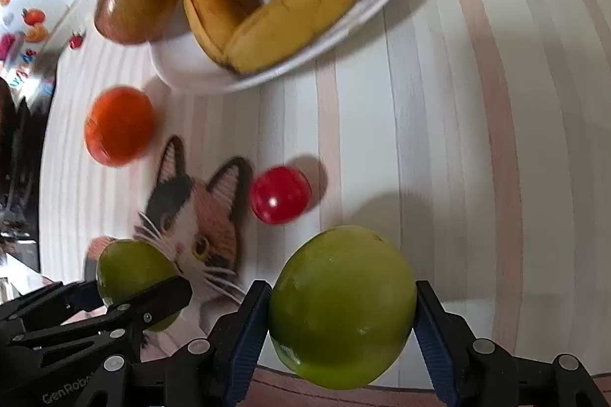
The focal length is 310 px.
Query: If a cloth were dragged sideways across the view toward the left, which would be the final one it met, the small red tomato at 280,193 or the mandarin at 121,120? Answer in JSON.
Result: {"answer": "the mandarin"}
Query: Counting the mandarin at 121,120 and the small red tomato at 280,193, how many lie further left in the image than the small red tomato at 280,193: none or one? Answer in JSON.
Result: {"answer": "one"}
